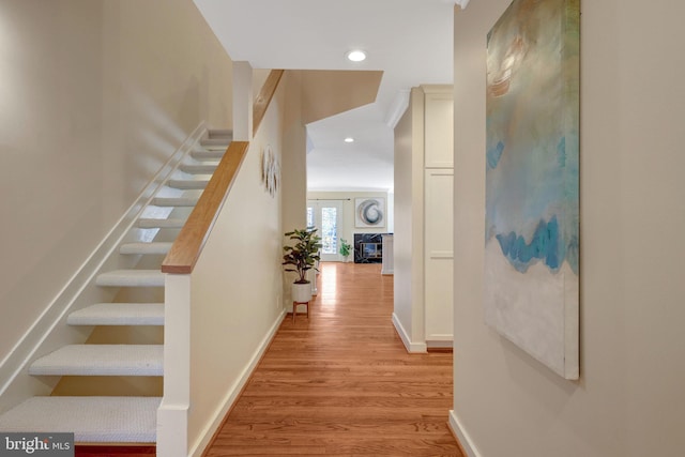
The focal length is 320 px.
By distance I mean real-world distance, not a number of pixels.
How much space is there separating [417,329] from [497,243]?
6.35 feet

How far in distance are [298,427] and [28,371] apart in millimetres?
1453

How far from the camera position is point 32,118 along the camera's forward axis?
5.84 feet

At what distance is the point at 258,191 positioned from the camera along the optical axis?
2867mm

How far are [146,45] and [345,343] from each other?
3.27 meters

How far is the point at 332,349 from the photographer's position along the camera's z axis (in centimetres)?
304

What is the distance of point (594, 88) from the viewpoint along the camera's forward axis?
2.59ft

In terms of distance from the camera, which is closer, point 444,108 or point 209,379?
point 209,379

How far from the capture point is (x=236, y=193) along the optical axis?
2.22m

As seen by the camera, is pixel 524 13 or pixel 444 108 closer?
pixel 524 13

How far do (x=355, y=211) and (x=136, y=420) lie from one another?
9.63 meters

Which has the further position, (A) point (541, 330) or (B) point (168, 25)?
(B) point (168, 25)

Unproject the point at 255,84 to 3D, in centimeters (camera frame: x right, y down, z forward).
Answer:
(-119, -198, 439)

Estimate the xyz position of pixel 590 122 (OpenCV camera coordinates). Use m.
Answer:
(0.62, -0.27, 0.80)

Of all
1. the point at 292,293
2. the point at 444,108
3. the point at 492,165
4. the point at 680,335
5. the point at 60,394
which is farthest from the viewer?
the point at 292,293

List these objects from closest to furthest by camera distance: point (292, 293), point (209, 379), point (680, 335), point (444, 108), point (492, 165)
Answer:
point (680, 335) < point (492, 165) < point (209, 379) < point (444, 108) < point (292, 293)

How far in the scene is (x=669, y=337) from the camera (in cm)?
61

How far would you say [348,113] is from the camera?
3822 millimetres

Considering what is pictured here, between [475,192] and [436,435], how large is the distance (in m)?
1.35

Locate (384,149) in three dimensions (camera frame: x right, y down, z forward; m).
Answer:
(0.71, -1.33, 5.38)

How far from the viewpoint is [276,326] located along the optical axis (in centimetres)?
354

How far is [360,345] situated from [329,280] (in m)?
3.85

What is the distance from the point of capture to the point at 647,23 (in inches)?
25.9
